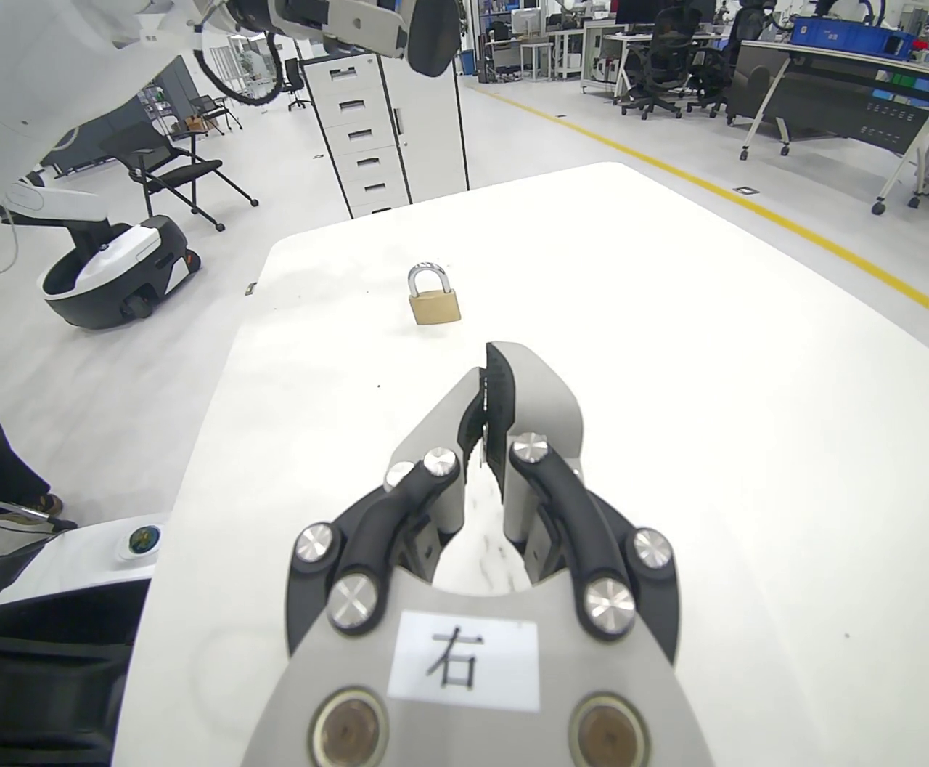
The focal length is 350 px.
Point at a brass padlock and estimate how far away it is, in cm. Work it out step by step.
Position in the image: (433, 307)
Edge pixels: (409, 298), (452, 289)
Size in pixels = √((452 - 409)² + (298 - 289)²) = 44 px
Real size ≈ 4.1 cm
Depth = focal length · real size / size in pixels = 350 · 4.1 / 44 = 32.6 cm
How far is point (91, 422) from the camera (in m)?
1.349
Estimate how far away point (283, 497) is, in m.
0.231
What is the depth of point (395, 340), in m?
0.333
